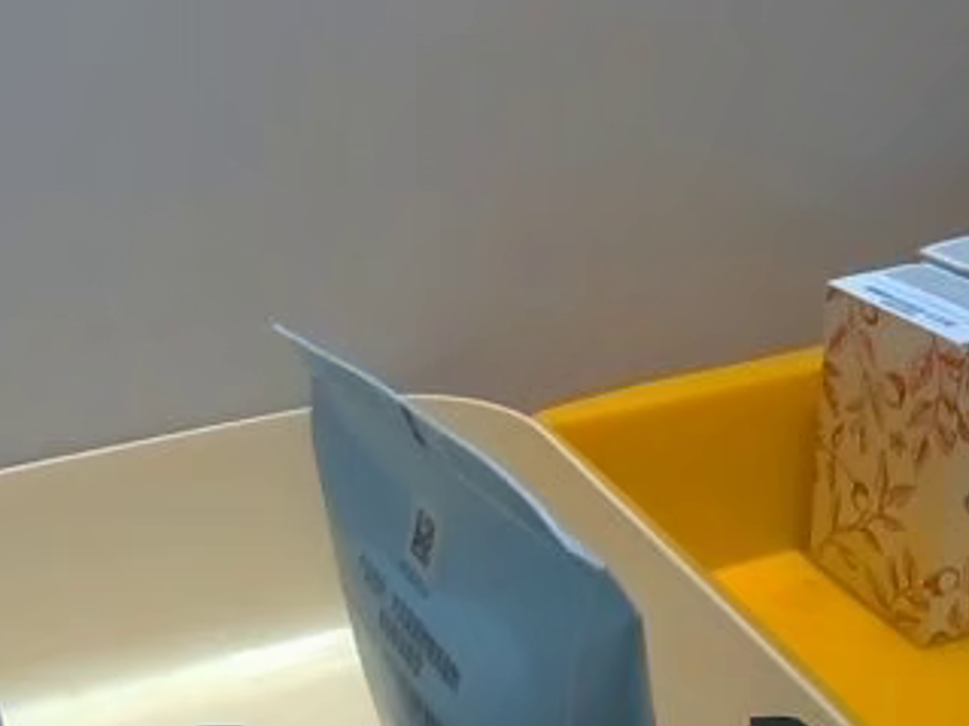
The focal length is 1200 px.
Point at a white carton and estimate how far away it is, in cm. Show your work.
Position in the image: (927, 502)
Endpoints: (912, 635), (948, 275)
Size in the image = √((948 - 912)² + (635 - 275)²) = 362 px
True size ≈ 10.7 cm
Depth = focal length · true size / size in the image = 1200 · 10.7 / 362 = 35.5 cm
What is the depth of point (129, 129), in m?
0.324
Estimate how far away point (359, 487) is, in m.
0.141
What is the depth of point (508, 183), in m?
0.362
